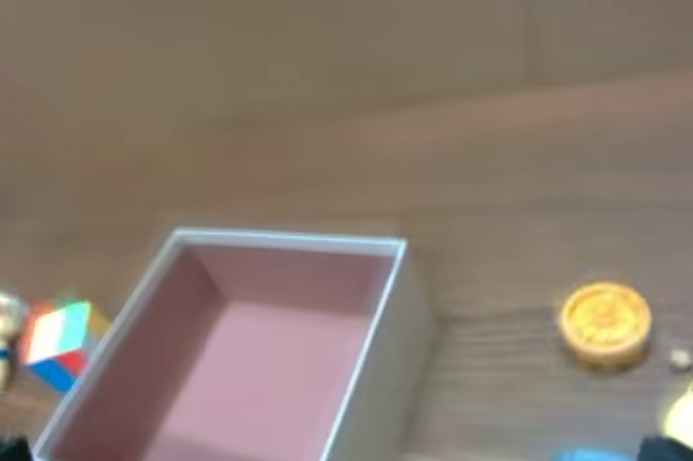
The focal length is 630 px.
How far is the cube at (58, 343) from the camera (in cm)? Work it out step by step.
Physical size ~ 7.1 cm
Opposite edges: (39, 376), (85, 300)
Apparent size = sqrt((85 - 39)**2 + (376 - 300)**2) = 89 px
Depth = focal length * physical size / apparent size = 630 * 7.1 / 89 = 50.3 cm
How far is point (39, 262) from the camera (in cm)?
68.7
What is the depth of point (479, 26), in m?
0.567
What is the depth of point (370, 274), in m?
0.432
